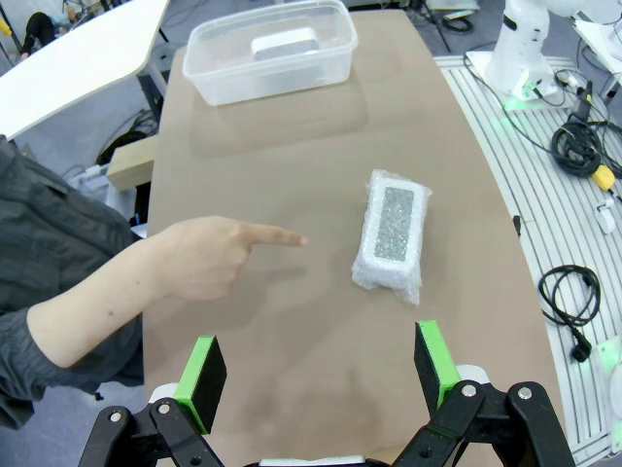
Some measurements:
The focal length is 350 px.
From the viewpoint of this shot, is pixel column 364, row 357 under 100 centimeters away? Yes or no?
yes
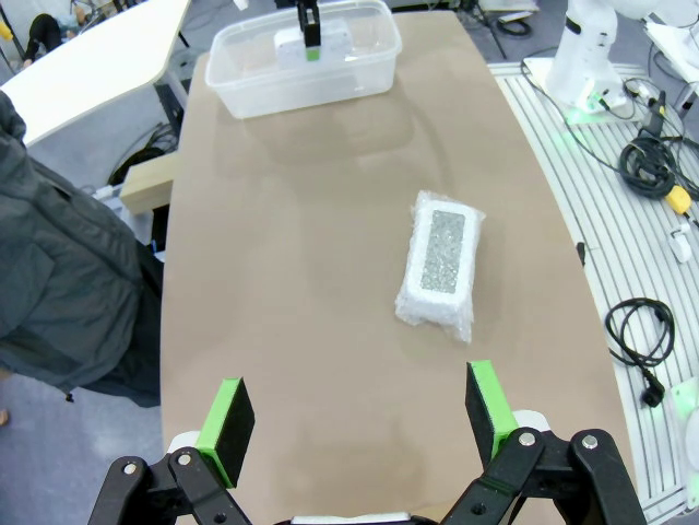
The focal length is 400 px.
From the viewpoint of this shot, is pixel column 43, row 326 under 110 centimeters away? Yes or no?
yes
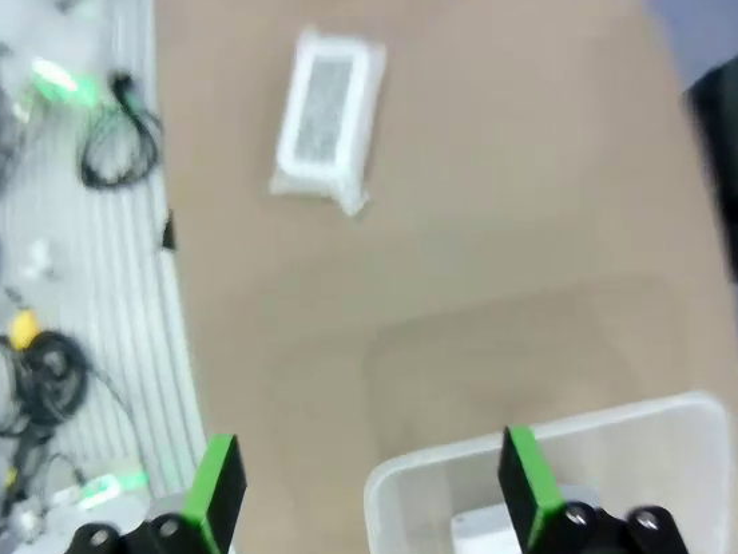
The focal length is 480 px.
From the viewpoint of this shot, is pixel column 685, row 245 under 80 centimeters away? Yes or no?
yes
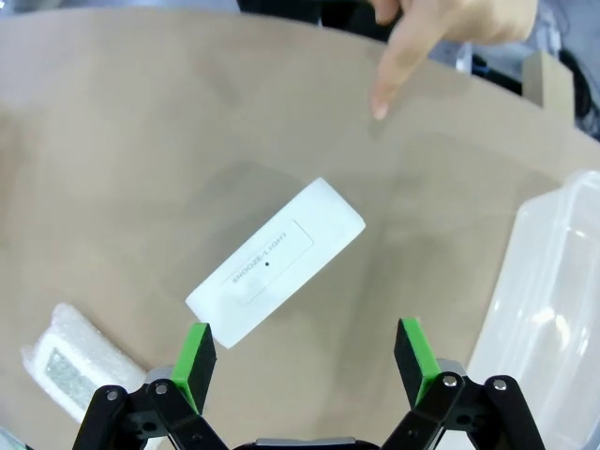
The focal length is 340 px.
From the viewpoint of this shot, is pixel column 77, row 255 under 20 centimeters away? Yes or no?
no
